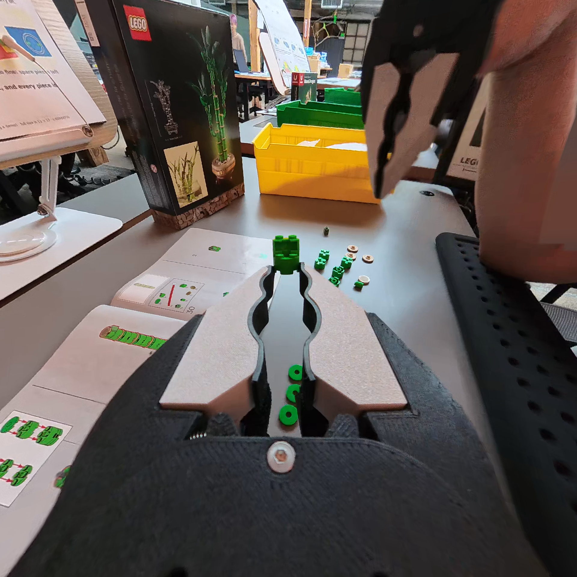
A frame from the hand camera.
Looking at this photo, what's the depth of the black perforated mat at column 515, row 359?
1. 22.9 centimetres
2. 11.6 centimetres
1.
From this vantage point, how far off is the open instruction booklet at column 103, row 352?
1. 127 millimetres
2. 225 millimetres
2.
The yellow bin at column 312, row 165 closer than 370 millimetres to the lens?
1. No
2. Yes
1.
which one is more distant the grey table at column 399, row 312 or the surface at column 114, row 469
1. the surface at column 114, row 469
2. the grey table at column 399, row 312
2.
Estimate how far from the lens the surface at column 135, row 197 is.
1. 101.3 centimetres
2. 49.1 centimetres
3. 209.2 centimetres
2.
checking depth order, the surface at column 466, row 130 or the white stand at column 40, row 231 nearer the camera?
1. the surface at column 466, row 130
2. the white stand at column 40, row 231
2.
